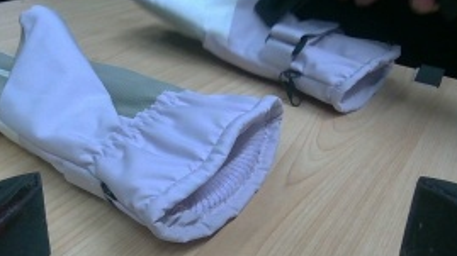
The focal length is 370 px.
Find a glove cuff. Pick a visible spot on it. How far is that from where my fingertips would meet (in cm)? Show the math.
Where the fingertips would meet: pixel (221, 201), depth ≈ 11.4 cm
Glove cuff: pixel (184, 163), depth ≈ 16.3 cm
Forward = object depth - fingertip depth = 16.3 - 11.4 = 4.9 cm
Right of the fingertips ≈ -1.2 cm
Down from the fingertips ≈ -1.3 cm
Total distance = sqrt(forward^2 + right^2 + down^2) = sqrt(4.9^2 + (-1.2)^2 + (-1.3)^2) = 5.2 cm
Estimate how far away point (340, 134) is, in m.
0.253
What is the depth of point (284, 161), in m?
0.225
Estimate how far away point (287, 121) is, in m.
0.266
